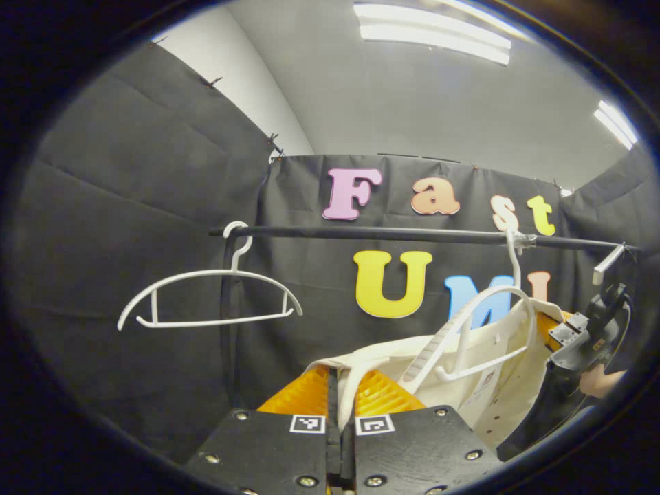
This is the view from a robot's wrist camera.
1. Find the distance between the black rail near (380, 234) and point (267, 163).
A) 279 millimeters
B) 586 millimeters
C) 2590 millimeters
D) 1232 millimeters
D)
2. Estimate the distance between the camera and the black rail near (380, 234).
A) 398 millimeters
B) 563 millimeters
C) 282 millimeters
C)
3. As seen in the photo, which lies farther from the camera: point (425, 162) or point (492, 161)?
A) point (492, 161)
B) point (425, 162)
A)
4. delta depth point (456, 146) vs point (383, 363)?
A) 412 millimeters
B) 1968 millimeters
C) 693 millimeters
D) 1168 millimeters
B)
